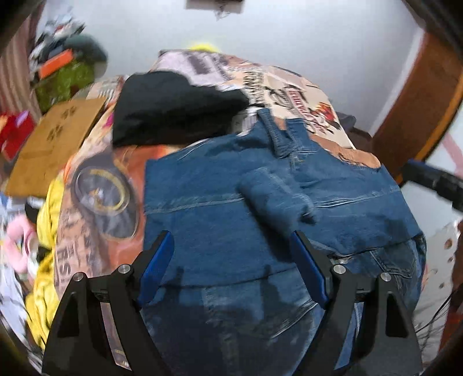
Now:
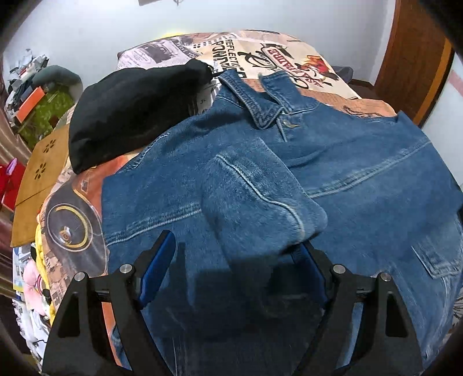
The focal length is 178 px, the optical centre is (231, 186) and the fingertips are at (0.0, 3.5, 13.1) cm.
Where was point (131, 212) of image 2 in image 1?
[176, 190]
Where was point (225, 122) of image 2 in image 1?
[255, 146]
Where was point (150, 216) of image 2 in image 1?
[196, 196]
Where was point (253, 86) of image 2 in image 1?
[278, 124]
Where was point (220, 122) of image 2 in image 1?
[252, 145]
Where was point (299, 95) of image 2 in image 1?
[308, 139]
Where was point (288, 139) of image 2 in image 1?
[295, 169]
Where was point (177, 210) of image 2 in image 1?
[218, 196]
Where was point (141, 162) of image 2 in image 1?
[187, 156]
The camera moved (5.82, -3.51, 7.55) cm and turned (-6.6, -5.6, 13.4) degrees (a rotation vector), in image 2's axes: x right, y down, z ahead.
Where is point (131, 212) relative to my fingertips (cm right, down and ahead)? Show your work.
Match in image 1: (176, 190)
Lens distortion: too large to triangulate
Estimated depth ≈ 17.2 cm
Right of the camera ≈ -11.0 cm
Down from the camera ≈ 2.9 cm
From the fingertips = (right, down, depth) − fingertips = (-11.0, 2.9, 17.2) − (0.0, 3.5, 13.1) = (-11.0, -0.6, 4.1) cm
Is that point where the fingertips would close? no
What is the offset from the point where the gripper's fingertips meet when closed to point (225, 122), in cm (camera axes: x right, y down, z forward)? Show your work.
Match in image 1: (255, 146)
Lens distortion: small
With the camera's turn undone = (255, 146) rotated by (6.6, 5.6, -13.4) degrees = (261, 116)
Parallax in x = 261 − 225 = 36 px
Pixels from centre = 261 − 231 = 30 px
Depth = (focal length × move right − pixels from centre × move ahead) ÷ parallax = (178 × 5.82 − 30 × 7.55) ÷ 36 = (1035.96 − 226.5) ÷ 36 = 809.46 ÷ 36 = 22.5 cm
Right of the camera ≈ -0.8 cm
Down from the camera ≈ -8.5 cm
From the fingertips = (right, down, depth) − fingertips = (-0.8, -8.5, 22.5) − (0.0, 3.5, 13.1) = (-0.8, -12.0, 9.4) cm
Is that point where the fingertips would close? no
